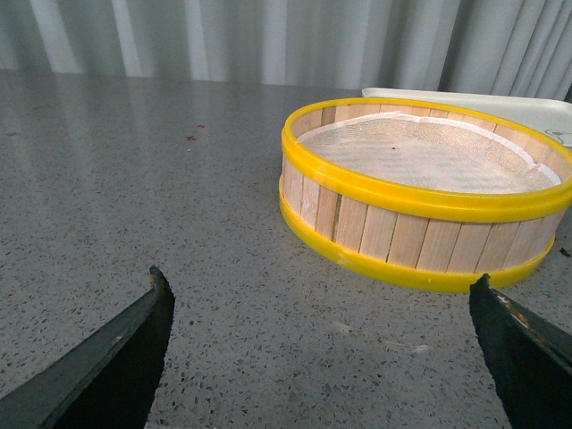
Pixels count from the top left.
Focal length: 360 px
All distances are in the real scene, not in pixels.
The vector from pixel 200,171 to pixel 227,23 has a length of 469 millimeters.
Pixel 200,171 is at a depth of 355 millimeters.
For pixel 500,187 versus pixel 71,300, the deeper object is pixel 500,187.
